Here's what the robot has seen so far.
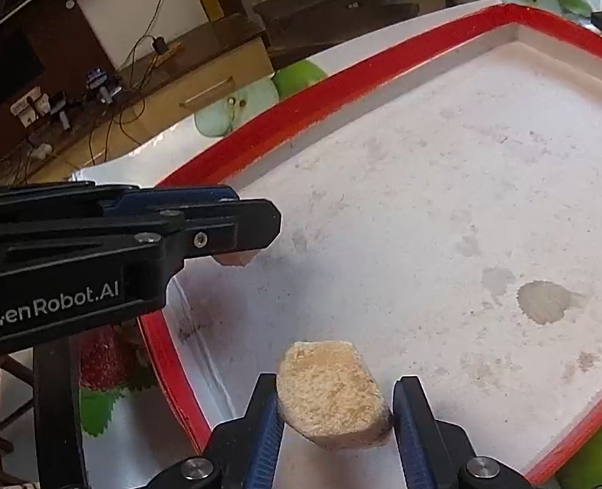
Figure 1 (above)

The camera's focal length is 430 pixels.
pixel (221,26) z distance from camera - 172.6 cm
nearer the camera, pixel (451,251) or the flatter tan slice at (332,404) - the flatter tan slice at (332,404)
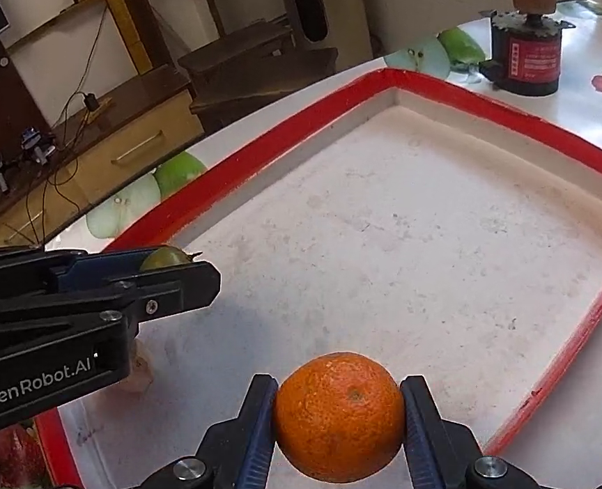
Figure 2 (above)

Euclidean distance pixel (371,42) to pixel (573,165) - 215.4 cm
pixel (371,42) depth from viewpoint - 208.1 cm
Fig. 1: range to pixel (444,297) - 15.8 cm
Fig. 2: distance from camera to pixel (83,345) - 9.9 cm
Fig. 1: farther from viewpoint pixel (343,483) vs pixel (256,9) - pixel (256,9)
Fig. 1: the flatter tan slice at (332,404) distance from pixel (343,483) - 3.9 cm
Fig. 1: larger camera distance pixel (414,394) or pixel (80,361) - pixel (80,361)
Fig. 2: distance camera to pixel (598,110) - 25.6 cm
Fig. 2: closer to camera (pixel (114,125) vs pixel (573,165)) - pixel (573,165)
